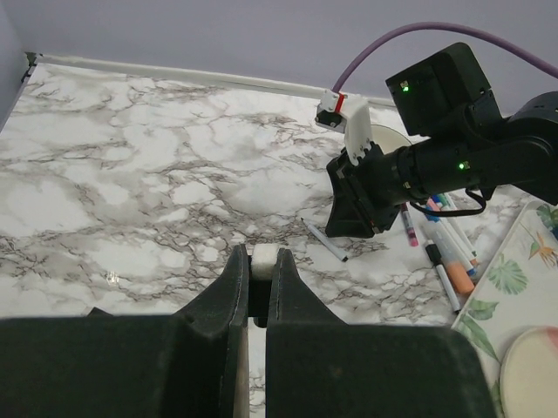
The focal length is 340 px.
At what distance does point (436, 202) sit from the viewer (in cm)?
56.2

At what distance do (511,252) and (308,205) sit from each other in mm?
338

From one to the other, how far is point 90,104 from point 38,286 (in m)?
0.30

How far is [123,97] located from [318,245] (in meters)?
0.40

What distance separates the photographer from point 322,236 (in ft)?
1.58

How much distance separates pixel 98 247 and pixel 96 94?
11.23 inches

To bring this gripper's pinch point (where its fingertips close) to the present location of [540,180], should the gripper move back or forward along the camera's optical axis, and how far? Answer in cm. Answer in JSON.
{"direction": "forward", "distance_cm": 10.4}

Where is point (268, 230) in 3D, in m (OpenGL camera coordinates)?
(-0.017, -0.024, -0.475)

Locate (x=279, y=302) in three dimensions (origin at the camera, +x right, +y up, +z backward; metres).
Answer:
(0.000, -0.023, -0.087)

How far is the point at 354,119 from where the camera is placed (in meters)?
0.35

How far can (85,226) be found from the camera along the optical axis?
420mm

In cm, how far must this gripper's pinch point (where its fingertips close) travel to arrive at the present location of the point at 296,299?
6.1

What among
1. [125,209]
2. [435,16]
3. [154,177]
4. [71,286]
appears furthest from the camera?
[435,16]

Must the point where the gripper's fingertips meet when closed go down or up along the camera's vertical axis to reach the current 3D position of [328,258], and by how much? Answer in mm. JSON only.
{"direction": "down", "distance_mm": 43}

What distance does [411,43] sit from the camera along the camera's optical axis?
634mm

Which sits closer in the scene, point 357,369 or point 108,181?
point 357,369

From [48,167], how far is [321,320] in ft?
1.66

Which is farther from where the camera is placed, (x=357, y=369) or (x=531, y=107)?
(x=531, y=107)

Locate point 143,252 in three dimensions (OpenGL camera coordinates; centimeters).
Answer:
(-16.9, -4.9, -41.7)

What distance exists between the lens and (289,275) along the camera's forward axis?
0.358ft

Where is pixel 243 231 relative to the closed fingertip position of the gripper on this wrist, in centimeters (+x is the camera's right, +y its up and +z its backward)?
(-4.5, -0.6, -31.6)

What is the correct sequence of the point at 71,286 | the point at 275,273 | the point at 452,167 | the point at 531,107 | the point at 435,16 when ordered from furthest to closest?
the point at 435,16, the point at 71,286, the point at 452,167, the point at 531,107, the point at 275,273

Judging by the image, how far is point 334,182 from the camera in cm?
38.4

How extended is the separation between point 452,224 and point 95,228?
1.710 ft

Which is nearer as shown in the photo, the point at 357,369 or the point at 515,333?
the point at 357,369

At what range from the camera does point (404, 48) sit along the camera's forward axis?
0.64 m

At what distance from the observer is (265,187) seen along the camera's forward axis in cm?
51.6
